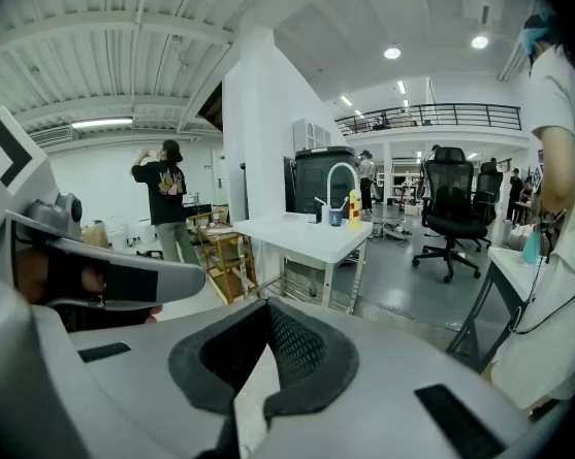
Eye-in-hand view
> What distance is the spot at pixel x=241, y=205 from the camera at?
~1.948 metres.
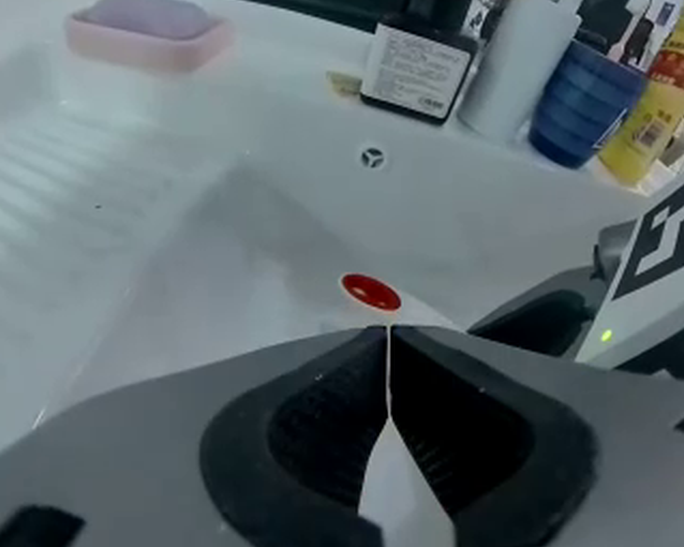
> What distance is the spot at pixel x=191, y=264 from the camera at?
~0.182 metres.
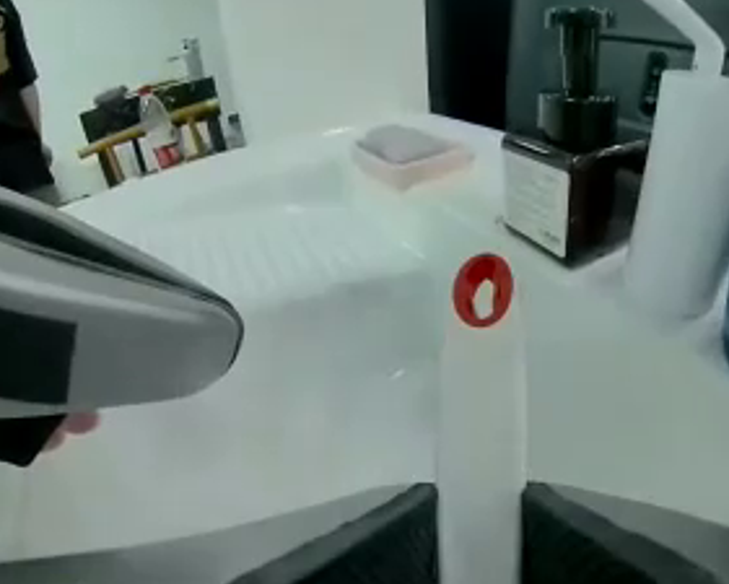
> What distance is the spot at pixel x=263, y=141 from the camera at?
~0.482 metres.
